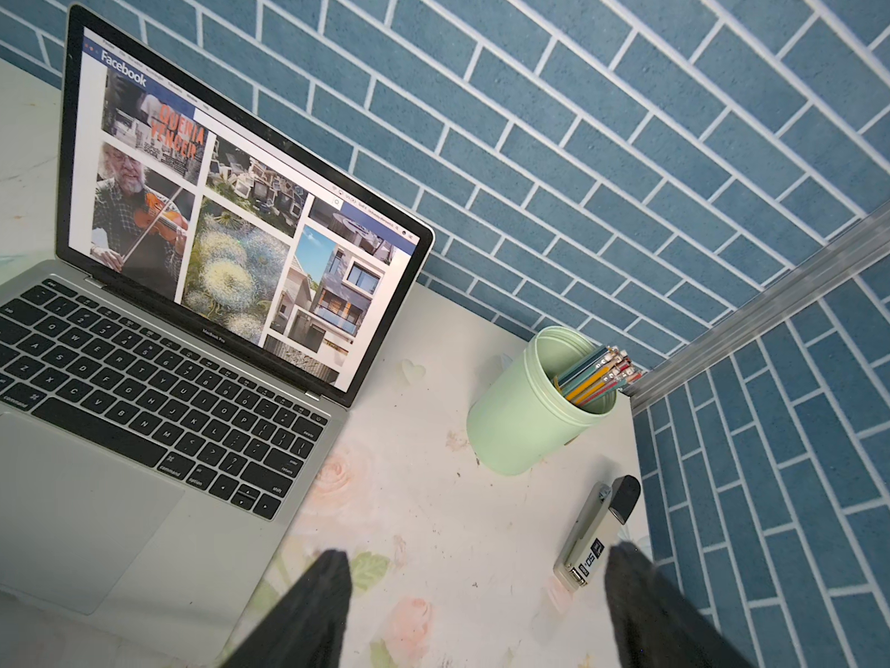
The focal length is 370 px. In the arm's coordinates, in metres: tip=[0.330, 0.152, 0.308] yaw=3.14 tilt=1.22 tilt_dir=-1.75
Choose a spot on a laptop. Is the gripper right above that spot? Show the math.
Laptop: pixel (62, 508)
Spot straight below the gripper: (307, 650)
Error right in the picture: about -0.193 m
Error up in the picture: about 0.071 m
Picture right, in the arm's axes = (cos(yaw), sin(yaw)) = (cos(3.14), sin(3.14)) = (-1.000, 0.002)
Picture up, in the arm's axes = (-sin(yaw), cos(yaw)) = (-0.002, -1.000)
Move = error right * picture right + error up * picture up = -0.193 * (-1.000, 0.002) + 0.071 * (-0.002, -1.000) = (0.193, -0.071) m
New position = tip + move = (0.330, 0.152) + (0.193, -0.071) = (0.523, 0.081) m
Length of the move = sqrt(0.193^2 + (-0.071)^2) = 0.206 m
Lined up (within 0.02 m)? 0.206 >= 0.02, so no
